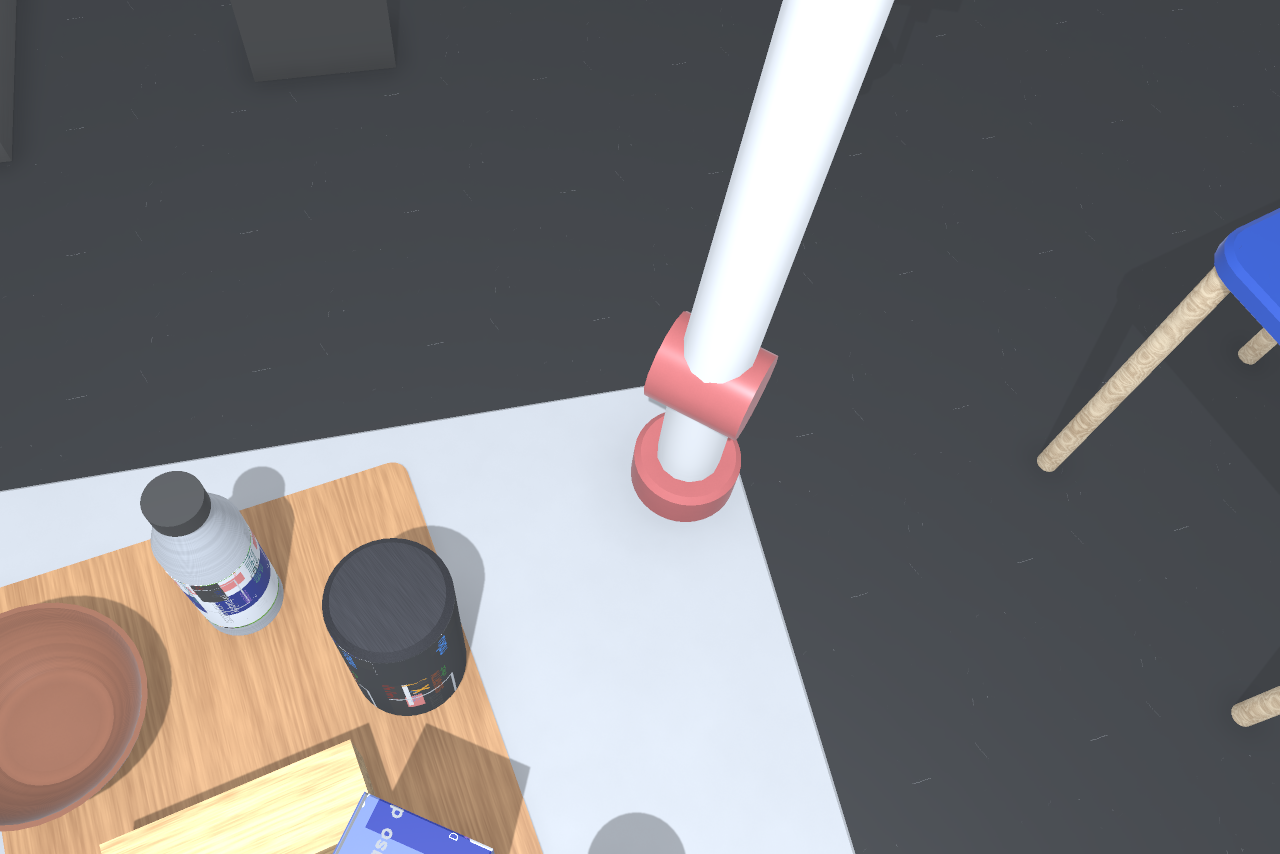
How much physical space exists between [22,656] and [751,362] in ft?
1.469

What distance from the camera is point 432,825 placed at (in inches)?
18.25

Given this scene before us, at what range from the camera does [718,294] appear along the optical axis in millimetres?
536

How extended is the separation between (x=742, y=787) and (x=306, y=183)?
121.0 centimetres

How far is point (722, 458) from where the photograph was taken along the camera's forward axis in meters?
0.700

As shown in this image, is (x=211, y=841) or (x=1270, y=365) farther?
(x=1270, y=365)

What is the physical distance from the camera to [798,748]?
653 mm

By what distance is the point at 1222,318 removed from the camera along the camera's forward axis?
159.5cm

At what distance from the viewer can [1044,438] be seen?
147.3cm

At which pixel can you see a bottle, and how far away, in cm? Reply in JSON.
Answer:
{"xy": [211, 554], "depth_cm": 55.7}

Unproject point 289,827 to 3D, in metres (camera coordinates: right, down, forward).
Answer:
(-0.181, 0.207, 0.561)

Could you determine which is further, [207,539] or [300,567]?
[300,567]

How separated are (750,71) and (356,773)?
1430mm

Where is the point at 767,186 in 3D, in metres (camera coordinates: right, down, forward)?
(0.056, -0.105, 0.474)

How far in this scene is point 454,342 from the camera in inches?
57.57

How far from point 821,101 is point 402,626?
317mm

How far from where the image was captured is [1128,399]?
1514 millimetres
